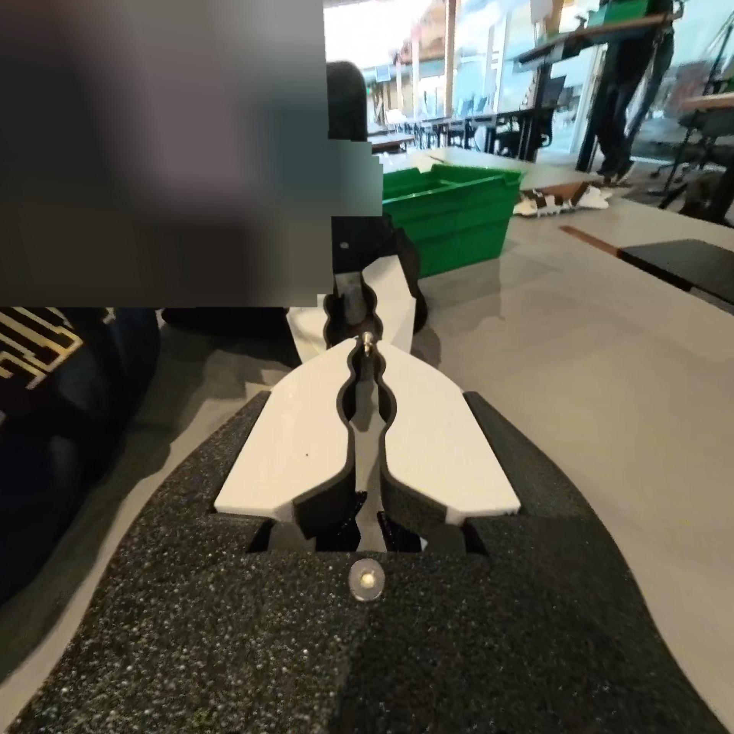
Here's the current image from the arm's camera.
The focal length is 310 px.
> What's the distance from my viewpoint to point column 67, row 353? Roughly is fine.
19cm
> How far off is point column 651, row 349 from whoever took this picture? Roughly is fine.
25cm
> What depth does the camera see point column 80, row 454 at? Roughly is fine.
19cm
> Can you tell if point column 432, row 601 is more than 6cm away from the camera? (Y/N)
N
